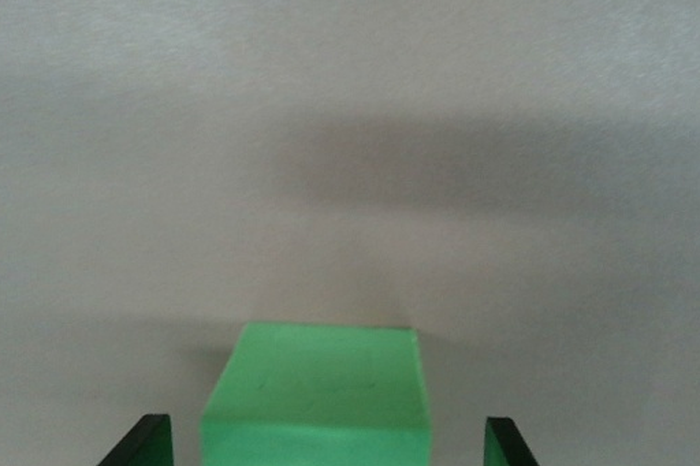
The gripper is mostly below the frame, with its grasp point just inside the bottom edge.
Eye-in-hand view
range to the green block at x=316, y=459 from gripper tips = 2.4 centimetres
